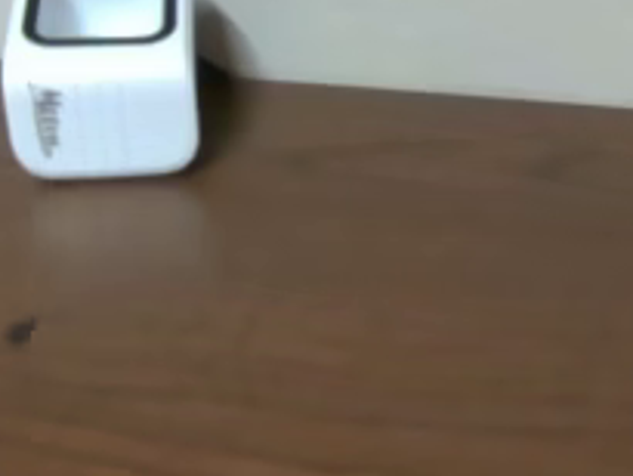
Is the point at (622,230) or the point at (372,122) the nearer one? Answer: The point at (622,230).
Is the point at (480,310) or the point at (226,32) the nearer one? Answer: The point at (480,310).
Is the point at (208,106) or the point at (554,415) the nearer one? Answer: The point at (554,415).
how far between the point at (622,230) and the point at (554,415) Answer: 14.4 centimetres.
Calculate the distance from the point at (257,115) to the point at (226,32). Answer: 7.2 centimetres.
